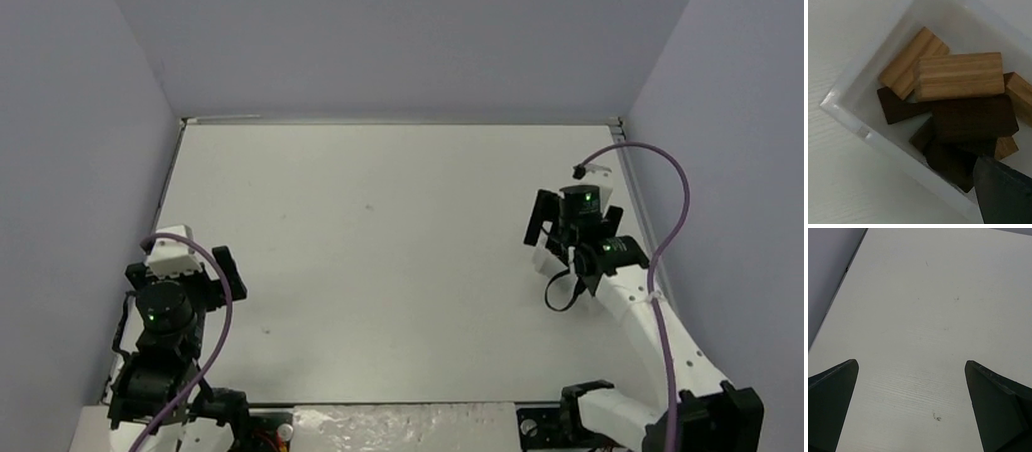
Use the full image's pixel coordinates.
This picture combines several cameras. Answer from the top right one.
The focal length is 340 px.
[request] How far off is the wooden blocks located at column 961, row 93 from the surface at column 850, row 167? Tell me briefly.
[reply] My estimate is 120 millimeters.
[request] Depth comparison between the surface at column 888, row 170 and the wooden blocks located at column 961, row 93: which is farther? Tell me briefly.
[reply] The surface at column 888, row 170 is deeper.
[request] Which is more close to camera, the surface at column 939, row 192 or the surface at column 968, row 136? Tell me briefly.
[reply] The surface at column 968, row 136, by the look of it.
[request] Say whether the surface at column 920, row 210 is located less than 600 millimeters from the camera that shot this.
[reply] yes
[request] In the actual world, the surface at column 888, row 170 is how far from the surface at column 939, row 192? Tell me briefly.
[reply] Around 48 millimeters.
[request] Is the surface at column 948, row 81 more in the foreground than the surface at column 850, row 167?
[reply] yes
